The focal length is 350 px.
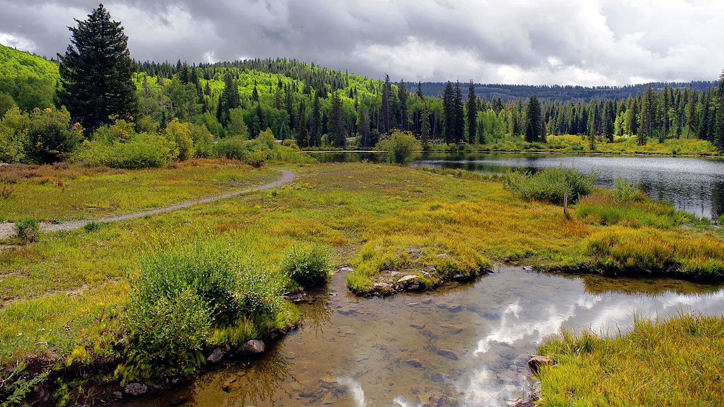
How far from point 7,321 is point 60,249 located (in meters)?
5.35

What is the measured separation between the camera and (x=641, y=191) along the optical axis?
31.7m

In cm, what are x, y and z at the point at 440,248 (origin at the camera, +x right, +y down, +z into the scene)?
(286, 163, 1268)

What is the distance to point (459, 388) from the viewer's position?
238 inches

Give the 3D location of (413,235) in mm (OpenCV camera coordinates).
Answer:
(2128, 1328, 14547)

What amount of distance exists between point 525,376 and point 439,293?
3810mm

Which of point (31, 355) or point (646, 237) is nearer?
point (31, 355)

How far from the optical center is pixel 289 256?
10156mm

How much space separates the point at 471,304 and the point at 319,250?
15.1 feet

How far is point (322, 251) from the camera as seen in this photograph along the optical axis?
10758 mm

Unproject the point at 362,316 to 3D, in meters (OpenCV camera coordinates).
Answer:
(0.02, 2.75, 8.52)

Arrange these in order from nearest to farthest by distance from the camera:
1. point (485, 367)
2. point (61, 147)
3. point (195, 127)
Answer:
point (485, 367), point (61, 147), point (195, 127)

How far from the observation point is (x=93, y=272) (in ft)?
29.8

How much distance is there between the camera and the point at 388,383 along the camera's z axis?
616cm

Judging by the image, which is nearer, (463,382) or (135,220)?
(463,382)

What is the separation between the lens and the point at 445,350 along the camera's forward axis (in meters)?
7.15

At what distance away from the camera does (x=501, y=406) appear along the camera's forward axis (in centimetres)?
557

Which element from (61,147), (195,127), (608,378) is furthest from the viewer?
(195,127)

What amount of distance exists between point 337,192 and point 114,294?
1882 cm

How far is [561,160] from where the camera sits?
7175 cm

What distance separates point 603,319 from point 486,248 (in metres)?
5.21

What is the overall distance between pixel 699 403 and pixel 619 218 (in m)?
15.4

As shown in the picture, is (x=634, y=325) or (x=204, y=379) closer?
(x=204, y=379)
